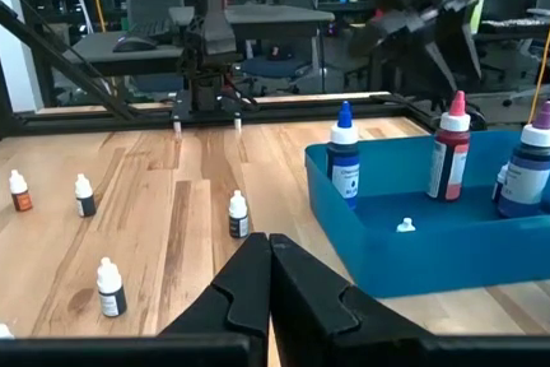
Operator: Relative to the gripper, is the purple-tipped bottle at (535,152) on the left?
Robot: No
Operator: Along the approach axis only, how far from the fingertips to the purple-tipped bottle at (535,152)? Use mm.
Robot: I'd say 276 mm.
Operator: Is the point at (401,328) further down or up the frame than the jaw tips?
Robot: The point at (401,328) is further down in the frame.
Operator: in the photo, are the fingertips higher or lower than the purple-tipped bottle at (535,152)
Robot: The fingertips are lower in the photo.
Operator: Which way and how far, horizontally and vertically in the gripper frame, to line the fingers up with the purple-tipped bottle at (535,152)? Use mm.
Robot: Shift 280 mm to the right and 56 mm down.
